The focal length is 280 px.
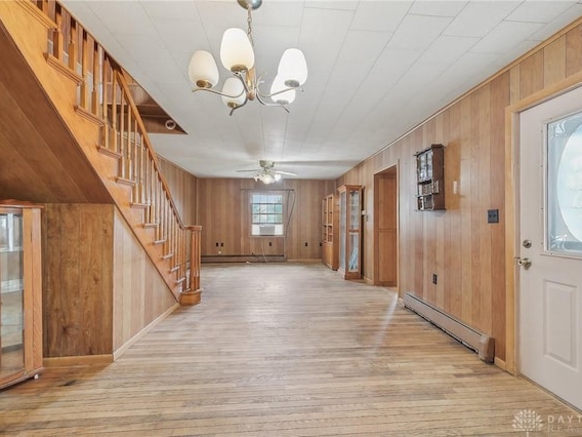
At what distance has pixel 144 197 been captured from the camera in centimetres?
304

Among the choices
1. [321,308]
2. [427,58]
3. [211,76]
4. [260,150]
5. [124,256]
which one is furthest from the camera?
[260,150]

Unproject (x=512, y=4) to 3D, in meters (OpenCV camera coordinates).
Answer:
(1.23, -1.18, 1.52)

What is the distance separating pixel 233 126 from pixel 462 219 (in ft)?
9.26

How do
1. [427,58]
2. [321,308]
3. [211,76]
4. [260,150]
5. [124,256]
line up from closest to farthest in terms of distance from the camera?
[211,76] < [427,58] < [124,256] < [321,308] < [260,150]

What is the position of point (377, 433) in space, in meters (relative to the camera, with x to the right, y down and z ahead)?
(0.49, 1.21, 1.56)

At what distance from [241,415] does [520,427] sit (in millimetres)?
1649

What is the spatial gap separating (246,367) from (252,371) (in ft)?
0.28

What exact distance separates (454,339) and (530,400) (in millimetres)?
931

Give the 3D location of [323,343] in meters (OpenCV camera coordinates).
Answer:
(0.32, 1.21, 2.71)

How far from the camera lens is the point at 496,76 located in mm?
2256

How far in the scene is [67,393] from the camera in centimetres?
197

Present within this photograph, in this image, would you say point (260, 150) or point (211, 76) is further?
point (260, 150)

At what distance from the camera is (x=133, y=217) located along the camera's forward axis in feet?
8.68

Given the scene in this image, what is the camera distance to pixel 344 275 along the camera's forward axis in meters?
5.81

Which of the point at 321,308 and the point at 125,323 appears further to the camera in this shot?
the point at 321,308

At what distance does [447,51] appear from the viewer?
1.96 metres

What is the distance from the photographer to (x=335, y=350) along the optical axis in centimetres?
256

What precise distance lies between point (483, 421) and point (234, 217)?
23.9ft

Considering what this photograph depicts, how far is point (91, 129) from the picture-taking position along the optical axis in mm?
2061

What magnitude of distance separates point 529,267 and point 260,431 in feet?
7.06

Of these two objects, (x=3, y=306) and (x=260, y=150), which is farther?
(x=260, y=150)

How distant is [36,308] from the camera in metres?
2.15
